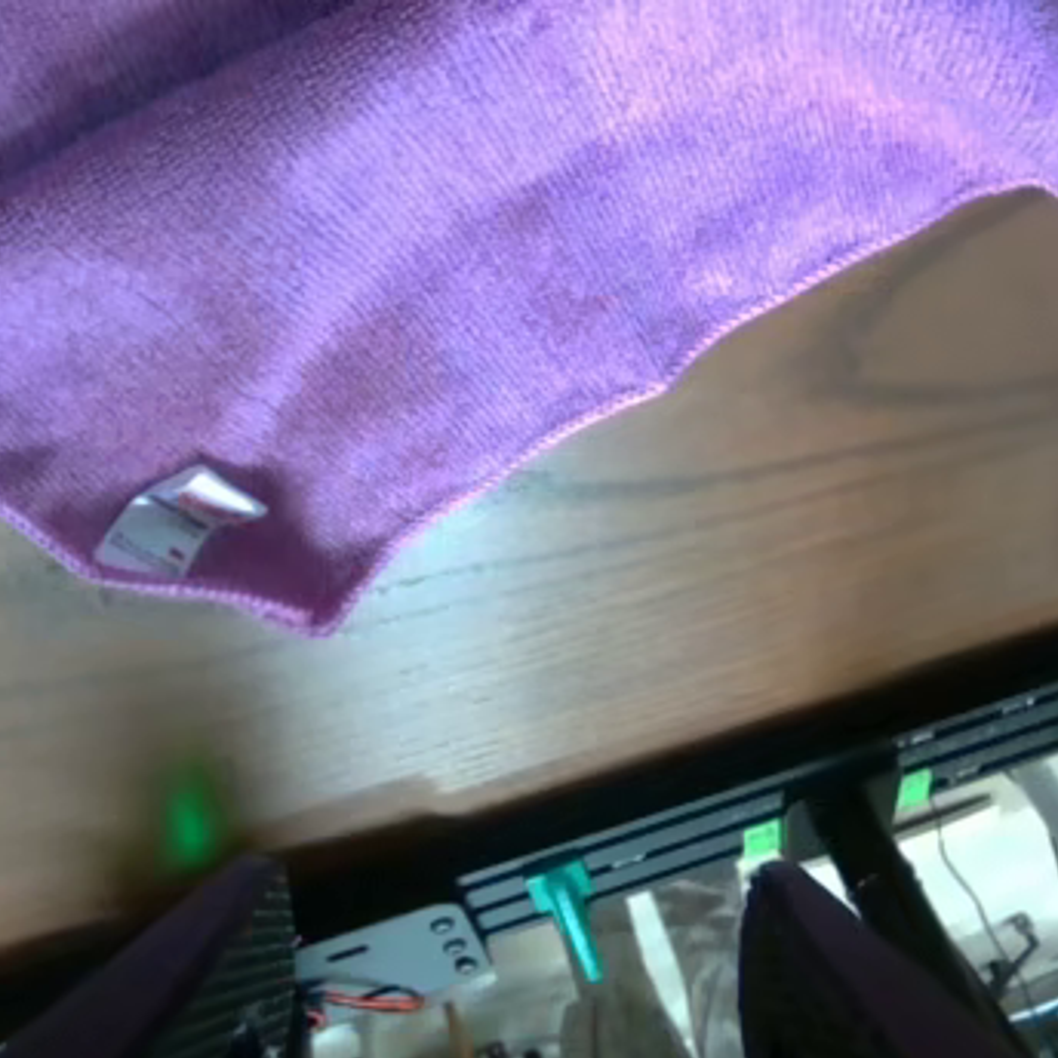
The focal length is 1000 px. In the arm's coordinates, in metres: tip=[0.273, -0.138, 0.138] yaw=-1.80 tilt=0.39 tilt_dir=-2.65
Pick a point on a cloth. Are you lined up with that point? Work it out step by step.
Cloth: pixel (302, 244)
Where the gripper would land: (317, 260)
Gap right in the picture ≈ -0.002 m
Gap up in the picture ≈ 0.004 m
Picture right, in the arm's axes = (cos(yaw), sin(yaw)) = (cos(-1.80), sin(-1.80)) = (-0.227, -0.974)
Picture up, in the arm's axes = (-sin(yaw), cos(yaw)) = (0.974, -0.227)
Move = gap right * picture right + gap up * picture up = -0.002 * (-0.227, -0.974) + 0.004 * (0.974, -0.227) = (0.004, 0.001) m
Goal = tip + move = (0.273, -0.138) + (0.004, 0.001) = (0.277, -0.137) m
Length of the move = sqrt(0.004^2 + 0.001^2) = 0.004 m
Lined up (within 0.02 m)? 0.004 < 0.02, so yes
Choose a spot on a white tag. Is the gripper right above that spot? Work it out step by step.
White tag: pixel (186, 505)
Where the gripper would land: (317, 260)
Gap right in the picture ≈ -0.035 m
Gap up in the picture ≈ -0.060 m
Picture right, in the arm's axes = (cos(yaw), sin(yaw)) = (cos(-1.80), sin(-1.80)) = (-0.227, -0.974)
Picture up, in the arm's axes = (-sin(yaw), cos(yaw)) = (0.974, -0.227)
Move = gap right * picture right + gap up * picture up = -0.035 * (-0.227, -0.974) + (-0.060) * (0.974, -0.227) = (-0.050, 0.048) m
Goal = tip + move = (0.273, -0.138) + (-0.050, 0.048) = (0.223, -0.090) m
Length of the move = sqrt((-0.050)^2 + 0.048^2) = 0.069 m
Lined up (within 0.02 m)? 0.069 >= 0.02, so no
